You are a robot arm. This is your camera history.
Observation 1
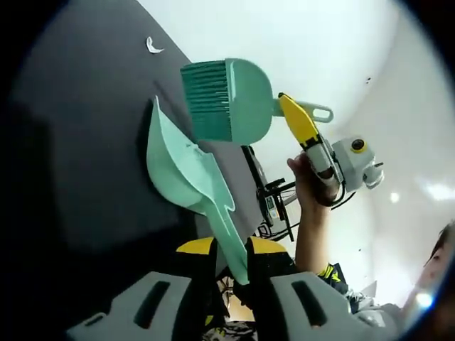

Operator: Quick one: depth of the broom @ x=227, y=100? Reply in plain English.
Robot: The broom @ x=227, y=100 sits 164 millimeters from the camera.
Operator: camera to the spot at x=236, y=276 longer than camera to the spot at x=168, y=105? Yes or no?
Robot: No
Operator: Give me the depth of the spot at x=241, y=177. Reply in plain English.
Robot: The distance between the camera and the spot at x=241, y=177 comes out to 498 millimeters.
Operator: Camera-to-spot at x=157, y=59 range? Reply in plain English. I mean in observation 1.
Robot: The distance from the camera to the spot at x=157, y=59 is 206 millimeters.
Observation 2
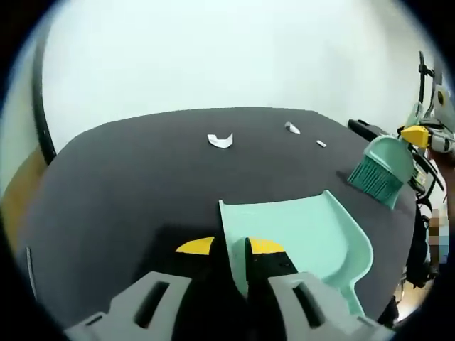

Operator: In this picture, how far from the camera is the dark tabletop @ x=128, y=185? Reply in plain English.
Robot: The distance between the camera and the dark tabletop @ x=128, y=185 comes out to 177 millimeters.
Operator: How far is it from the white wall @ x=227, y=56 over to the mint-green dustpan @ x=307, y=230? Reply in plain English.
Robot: distance from the white wall @ x=227, y=56 to the mint-green dustpan @ x=307, y=230 is roughly 576 millimeters
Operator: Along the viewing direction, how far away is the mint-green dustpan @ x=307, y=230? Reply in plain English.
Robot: Measured from the camera, the mint-green dustpan @ x=307, y=230 is 135 millimeters away.
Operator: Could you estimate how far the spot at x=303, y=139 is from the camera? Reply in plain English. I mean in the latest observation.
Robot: The distance between the camera and the spot at x=303, y=139 comes out to 346 millimeters.
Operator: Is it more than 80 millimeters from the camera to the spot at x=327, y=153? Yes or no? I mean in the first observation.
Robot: Yes
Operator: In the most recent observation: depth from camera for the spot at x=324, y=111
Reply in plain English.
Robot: Seen from the camera, the spot at x=324, y=111 lies at a depth of 755 millimeters.
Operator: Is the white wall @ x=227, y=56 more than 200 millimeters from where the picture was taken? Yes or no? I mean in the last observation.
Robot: Yes
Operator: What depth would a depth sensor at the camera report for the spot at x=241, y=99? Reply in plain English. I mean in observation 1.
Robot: From the lens, the spot at x=241, y=99 is about 160 millimeters away.
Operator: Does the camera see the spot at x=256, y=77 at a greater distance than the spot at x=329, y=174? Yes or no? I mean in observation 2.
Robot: Yes
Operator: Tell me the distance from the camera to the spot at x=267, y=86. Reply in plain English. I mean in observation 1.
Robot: The distance from the camera to the spot at x=267, y=86 is 143 millimeters.
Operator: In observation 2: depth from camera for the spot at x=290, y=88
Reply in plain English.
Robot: Along the camera's viewing axis, the spot at x=290, y=88 is 599 millimeters out.
